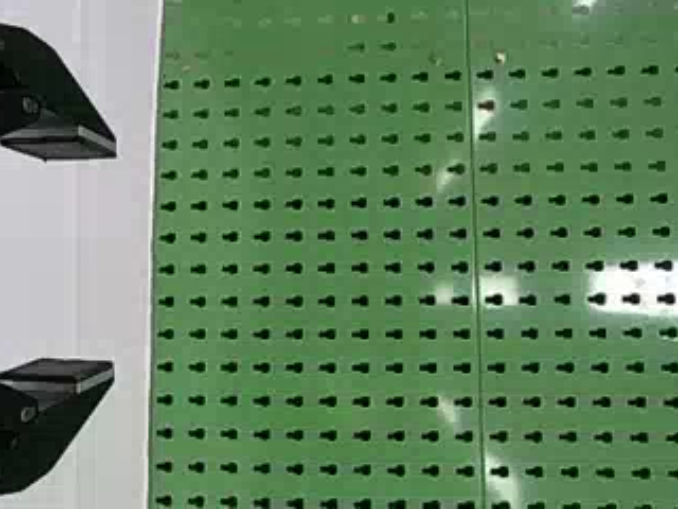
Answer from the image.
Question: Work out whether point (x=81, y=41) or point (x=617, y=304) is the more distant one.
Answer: Point (x=617, y=304)

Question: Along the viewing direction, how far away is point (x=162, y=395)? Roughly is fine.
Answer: About 68 centimetres

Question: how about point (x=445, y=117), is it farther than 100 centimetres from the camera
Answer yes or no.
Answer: No

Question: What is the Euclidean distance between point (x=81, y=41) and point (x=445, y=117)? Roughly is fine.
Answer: About 52 centimetres

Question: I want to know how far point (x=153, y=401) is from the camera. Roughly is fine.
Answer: About 68 centimetres

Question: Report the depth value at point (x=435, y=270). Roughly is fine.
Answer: About 70 centimetres

